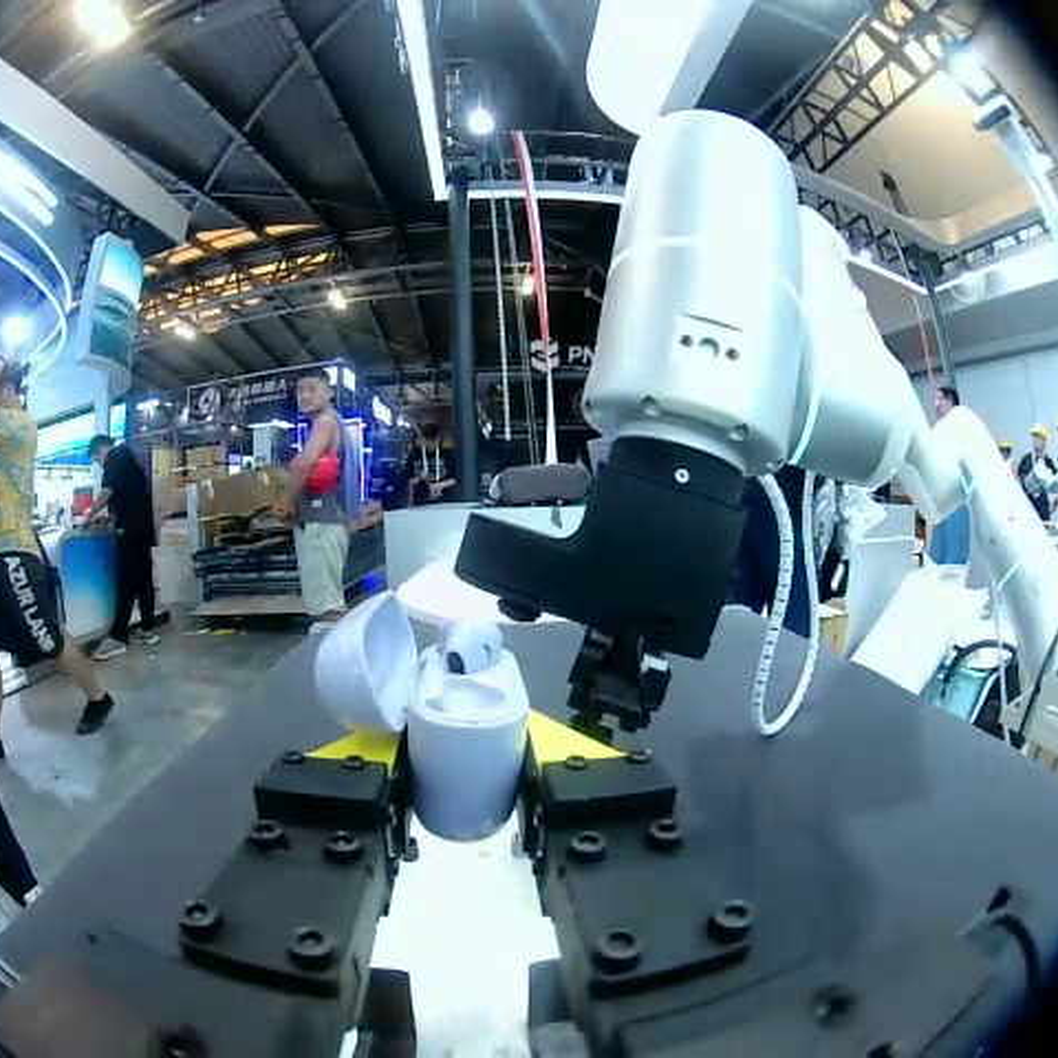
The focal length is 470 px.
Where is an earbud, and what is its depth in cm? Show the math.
Position in the image: (470, 644)
Edge pixels: (441, 648), (501, 648)
Size in pixels = 501 − 441 = 60 px
Actual size ≈ 1.3 cm
Depth = focal length × actual size ÷ size in pixels = 470 × 1.3 ÷ 60 = 10.2 cm
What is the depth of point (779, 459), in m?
0.150
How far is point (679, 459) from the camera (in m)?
0.159
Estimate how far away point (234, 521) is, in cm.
291.7
